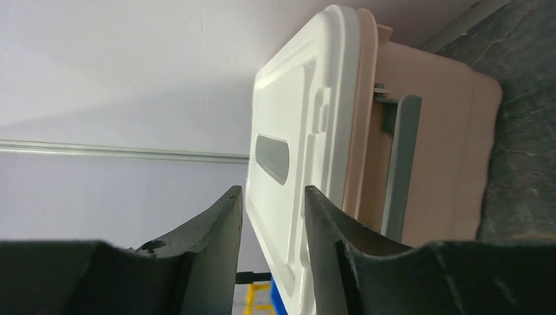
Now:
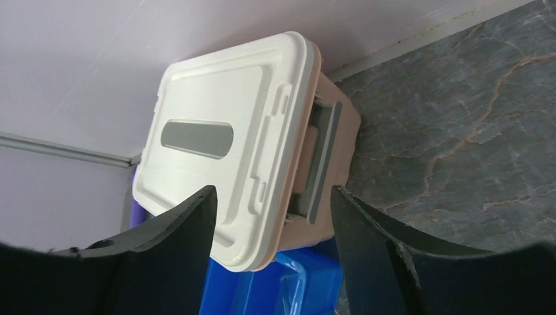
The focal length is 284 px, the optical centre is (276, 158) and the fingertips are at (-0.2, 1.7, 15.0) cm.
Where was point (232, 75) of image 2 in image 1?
[287, 81]
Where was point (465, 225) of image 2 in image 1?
out of view
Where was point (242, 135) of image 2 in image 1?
[295, 157]
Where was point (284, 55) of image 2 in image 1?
[319, 46]
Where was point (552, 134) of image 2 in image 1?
out of view
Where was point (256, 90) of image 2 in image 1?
[301, 99]
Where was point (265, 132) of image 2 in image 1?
[311, 155]
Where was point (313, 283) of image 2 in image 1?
out of view
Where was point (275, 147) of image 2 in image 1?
[321, 174]
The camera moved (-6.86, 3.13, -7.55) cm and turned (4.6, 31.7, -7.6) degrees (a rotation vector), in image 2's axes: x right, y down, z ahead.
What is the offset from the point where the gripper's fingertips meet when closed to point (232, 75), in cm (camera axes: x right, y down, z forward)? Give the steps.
Match in image 1: (287, 81)
Lens distortion: small
Without the rotation = (287, 81) rotated by (-4.6, -31.7, 7.6) degrees = (128, 88)
Disparity in x = 128 - 232 = -104 px
Pixels from centre = 128 - 276 = -148 px
Depth = (focal length · move right - pixels from centre · move ahead) / disparity = (284 · (-6.86) - (-148) · (-7.55)) / (-104) = (-1948.24 - 1117.4) / (-104) = -3065.64 / (-104) = 29.5 cm
Right of the camera = (x - centre x) · depth / focal length = (232 - 276) · 29.5 / 284 = -4.6 cm
Down from the camera = (y - centre y) · depth / focal length = (75 - 158) · 29.5 / 284 = -8.6 cm
From the fingertips = (right, down, depth) - fingertips = (-4.6, -8.6, 29.5) - (-0.2, 1.7, 15.0) = (-4.4, -10.3, 14.5) cm
Between the fingers? no
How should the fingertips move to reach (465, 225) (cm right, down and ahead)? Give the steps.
Match in image 1: out of view, so can't triangulate
Depth by eye ≈ 26.4 cm
Right of the camera ≈ 17.8 cm
Down from the camera ≈ 6.3 cm
From the fingertips = (right, down, depth) - fingertips = (17.8, 6.3, 26.4) - (-0.2, 1.7, 15.0) = (18.0, 4.6, 11.4) cm
Between the fingers? no
